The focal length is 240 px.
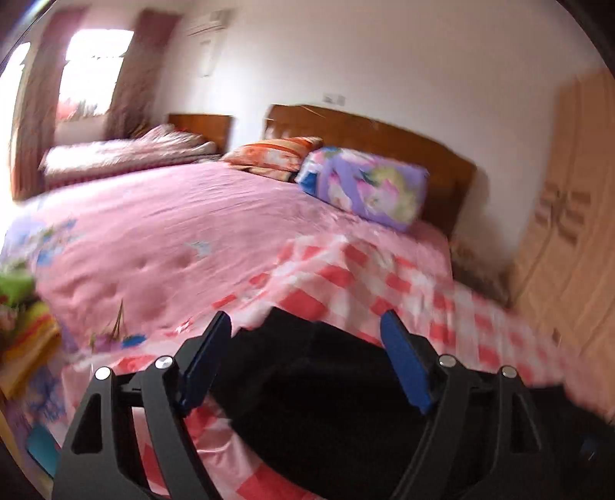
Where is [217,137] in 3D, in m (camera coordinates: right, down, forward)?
(-1.050, -1.375, 2.434)

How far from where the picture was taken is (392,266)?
57.1 cm

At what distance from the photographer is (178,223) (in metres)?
0.679

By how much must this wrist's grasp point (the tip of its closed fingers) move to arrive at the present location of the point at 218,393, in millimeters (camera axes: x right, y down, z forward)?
(-92, 112, 77)

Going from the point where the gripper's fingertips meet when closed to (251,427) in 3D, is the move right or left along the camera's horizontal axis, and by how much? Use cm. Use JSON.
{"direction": "left", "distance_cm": 5.3}

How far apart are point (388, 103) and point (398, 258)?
1.551 m

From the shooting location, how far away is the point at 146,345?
1.027 ft

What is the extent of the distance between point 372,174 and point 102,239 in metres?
1.204

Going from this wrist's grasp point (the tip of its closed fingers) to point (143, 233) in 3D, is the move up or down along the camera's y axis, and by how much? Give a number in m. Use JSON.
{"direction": "up", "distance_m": 0.096}

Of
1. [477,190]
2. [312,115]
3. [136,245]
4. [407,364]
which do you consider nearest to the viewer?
[407,364]

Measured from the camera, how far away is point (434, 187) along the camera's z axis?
1452 millimetres

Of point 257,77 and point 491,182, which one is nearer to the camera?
point 491,182

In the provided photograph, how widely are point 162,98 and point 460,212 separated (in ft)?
14.284

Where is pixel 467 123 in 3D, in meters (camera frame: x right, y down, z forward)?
(1.215, -0.979, 1.272)

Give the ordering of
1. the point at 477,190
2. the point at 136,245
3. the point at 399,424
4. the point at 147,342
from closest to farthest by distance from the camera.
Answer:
the point at 399,424 → the point at 147,342 → the point at 136,245 → the point at 477,190

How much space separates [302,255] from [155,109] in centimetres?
418.5

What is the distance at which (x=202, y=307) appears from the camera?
0.434 m

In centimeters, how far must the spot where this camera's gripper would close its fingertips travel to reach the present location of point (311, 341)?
17.7

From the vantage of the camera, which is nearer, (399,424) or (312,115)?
(399,424)

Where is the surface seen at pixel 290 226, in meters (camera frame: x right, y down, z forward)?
(-0.058, -0.101, 0.880)

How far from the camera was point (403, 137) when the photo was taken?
1.501 meters

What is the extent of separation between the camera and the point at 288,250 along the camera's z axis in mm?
620

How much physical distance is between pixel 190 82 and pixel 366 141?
2.707 meters

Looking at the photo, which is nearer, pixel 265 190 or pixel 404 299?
pixel 404 299

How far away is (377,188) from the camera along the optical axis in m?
1.138

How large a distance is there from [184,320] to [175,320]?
2.0 centimetres

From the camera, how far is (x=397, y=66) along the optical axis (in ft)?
4.434
